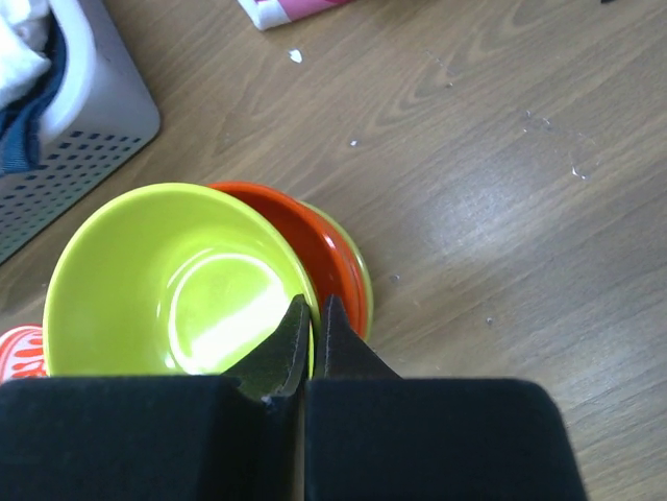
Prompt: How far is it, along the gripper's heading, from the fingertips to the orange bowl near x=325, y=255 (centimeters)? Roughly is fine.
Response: 3

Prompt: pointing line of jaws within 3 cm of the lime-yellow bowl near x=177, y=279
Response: no

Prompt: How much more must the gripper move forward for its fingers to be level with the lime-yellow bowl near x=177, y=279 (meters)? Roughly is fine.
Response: 0.03

